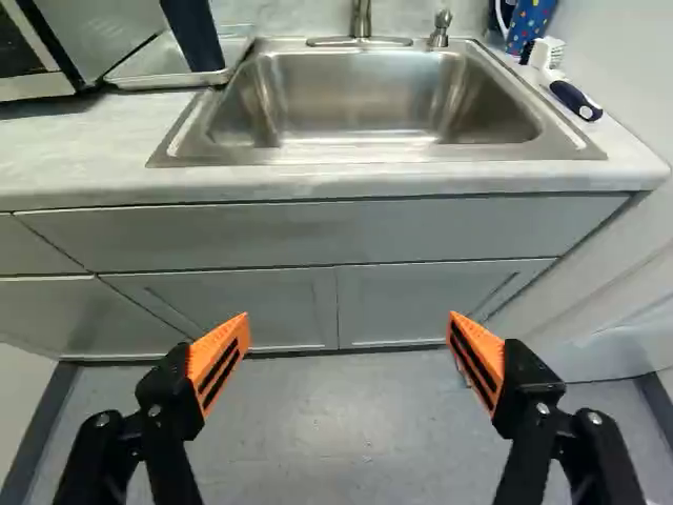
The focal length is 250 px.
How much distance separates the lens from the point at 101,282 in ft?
1.575

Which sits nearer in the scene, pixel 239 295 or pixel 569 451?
pixel 569 451

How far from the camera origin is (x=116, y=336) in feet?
2.396

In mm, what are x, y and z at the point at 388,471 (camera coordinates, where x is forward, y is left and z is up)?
(838, -143, -701)

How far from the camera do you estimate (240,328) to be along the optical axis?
0.169 metres

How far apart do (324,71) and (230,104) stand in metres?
0.284

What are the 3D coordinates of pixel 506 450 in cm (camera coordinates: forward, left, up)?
(87.0, -56.3, -65.9)

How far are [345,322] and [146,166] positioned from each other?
572 millimetres

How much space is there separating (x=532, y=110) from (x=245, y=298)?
660mm

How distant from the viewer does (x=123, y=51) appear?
1.514ft

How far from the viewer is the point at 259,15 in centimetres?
61.8

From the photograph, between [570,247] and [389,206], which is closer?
[389,206]

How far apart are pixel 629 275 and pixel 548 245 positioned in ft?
0.395

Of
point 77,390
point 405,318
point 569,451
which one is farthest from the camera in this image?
point 77,390

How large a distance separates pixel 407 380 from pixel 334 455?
14.56 inches

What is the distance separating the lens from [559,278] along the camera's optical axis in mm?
519

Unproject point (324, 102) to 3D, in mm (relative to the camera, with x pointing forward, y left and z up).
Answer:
(662, 57, 423)

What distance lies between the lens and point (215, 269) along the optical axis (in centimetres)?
47.3

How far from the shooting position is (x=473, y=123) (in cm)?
58.6

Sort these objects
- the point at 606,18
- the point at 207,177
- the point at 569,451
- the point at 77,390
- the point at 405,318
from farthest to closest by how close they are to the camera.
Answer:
1. the point at 77,390
2. the point at 405,318
3. the point at 606,18
4. the point at 207,177
5. the point at 569,451

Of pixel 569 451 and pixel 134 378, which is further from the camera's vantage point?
pixel 134 378

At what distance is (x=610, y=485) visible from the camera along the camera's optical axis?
76 mm

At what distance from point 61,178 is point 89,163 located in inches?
1.48
